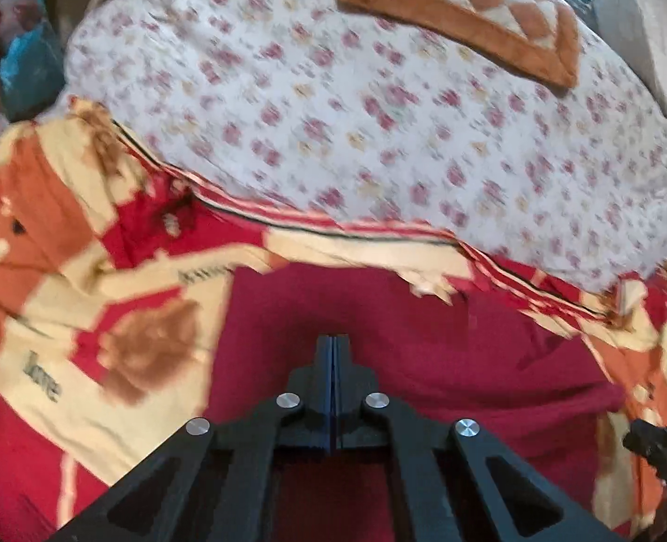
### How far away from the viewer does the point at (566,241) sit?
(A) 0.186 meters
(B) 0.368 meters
B

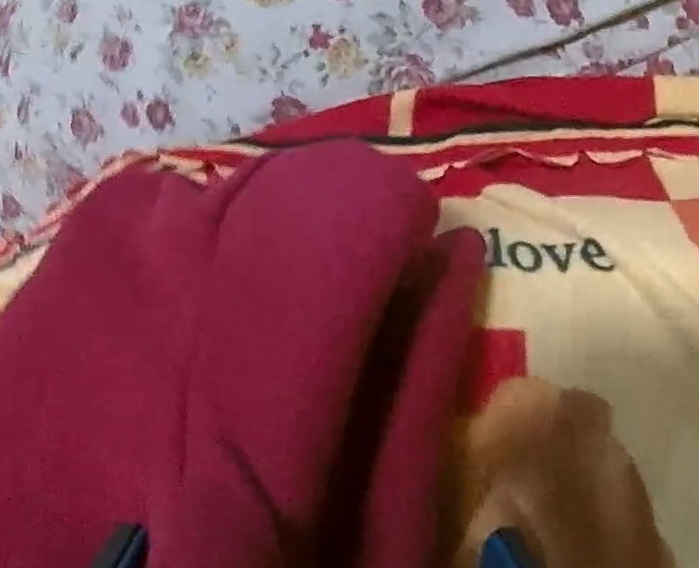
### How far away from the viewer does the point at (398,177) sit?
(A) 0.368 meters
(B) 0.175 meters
B

